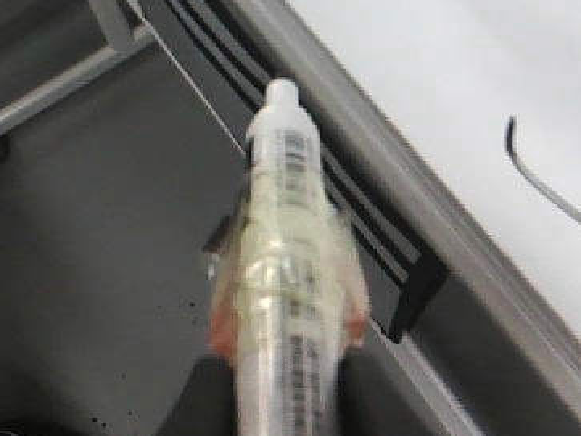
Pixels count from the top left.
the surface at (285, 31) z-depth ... 30.2 cm.
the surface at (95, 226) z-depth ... 117.8 cm.
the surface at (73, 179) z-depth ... 120.0 cm.
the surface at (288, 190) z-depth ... 13.0 cm.
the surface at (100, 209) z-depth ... 118.4 cm.
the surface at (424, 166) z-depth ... 28.0 cm.
